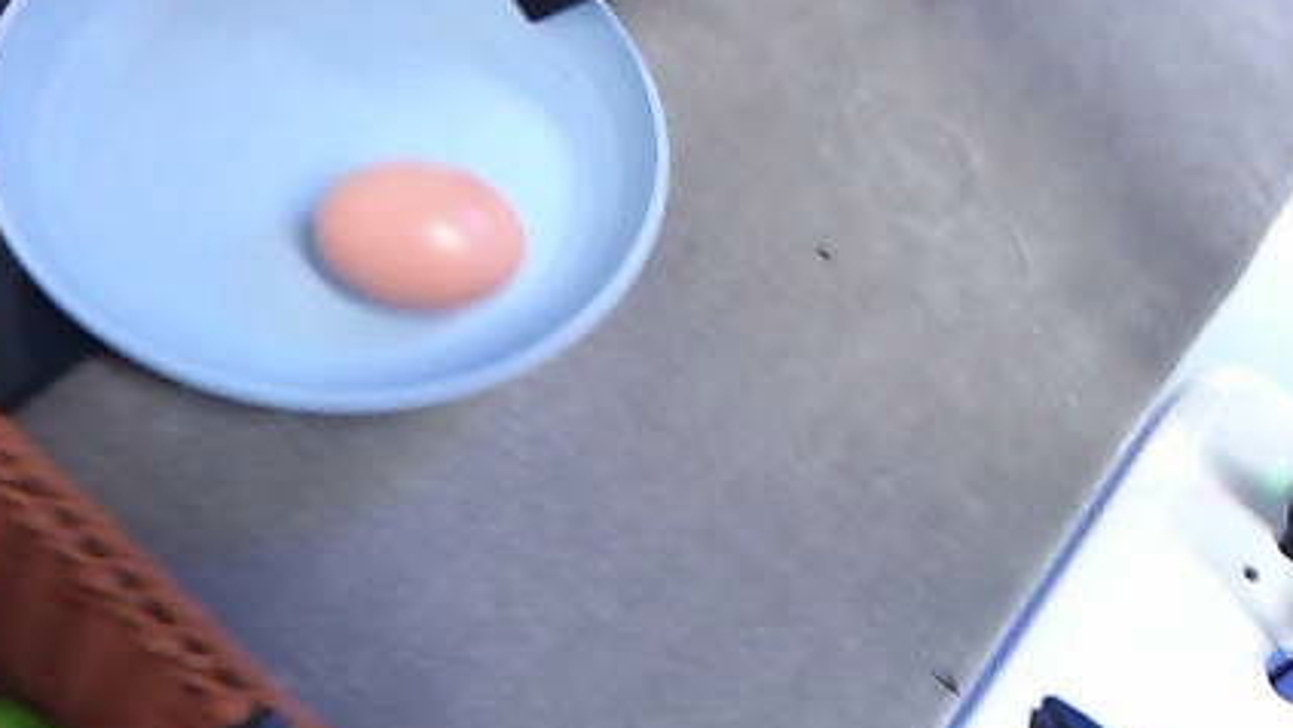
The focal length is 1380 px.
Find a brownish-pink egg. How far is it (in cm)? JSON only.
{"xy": [420, 237], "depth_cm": 43.7}
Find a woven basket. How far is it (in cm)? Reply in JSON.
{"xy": [1, 564], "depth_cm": 34.9}
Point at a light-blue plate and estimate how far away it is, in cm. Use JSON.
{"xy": [184, 71], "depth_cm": 47.6}
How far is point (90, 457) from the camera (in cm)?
41.0
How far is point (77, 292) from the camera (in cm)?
41.3
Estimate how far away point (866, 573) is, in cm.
46.1
